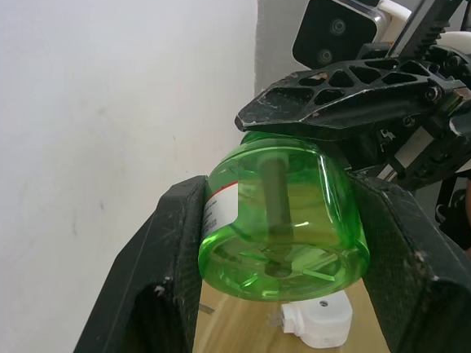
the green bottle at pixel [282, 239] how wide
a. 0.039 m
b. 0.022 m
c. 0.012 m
a. 0.039 m
